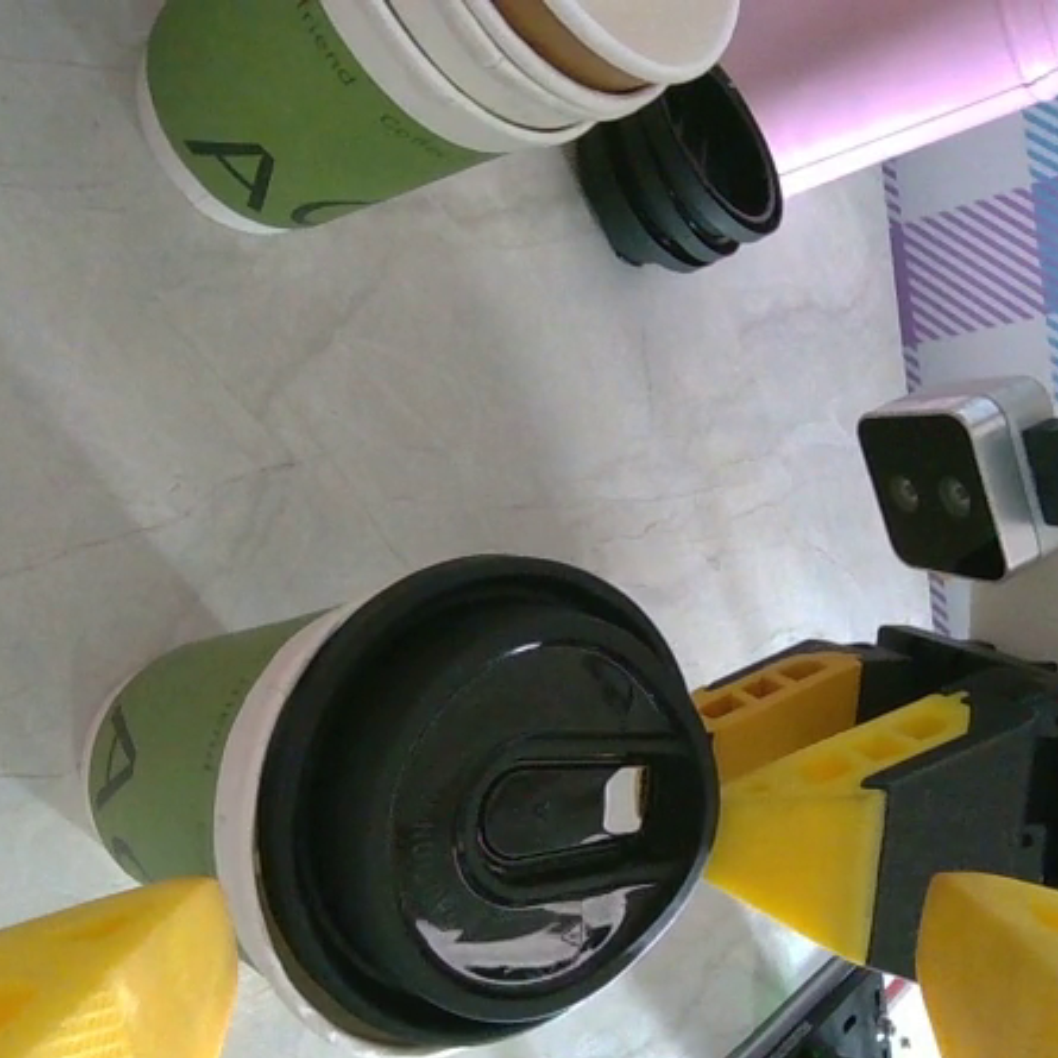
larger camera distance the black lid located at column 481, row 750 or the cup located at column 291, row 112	The cup
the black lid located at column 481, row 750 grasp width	8 cm
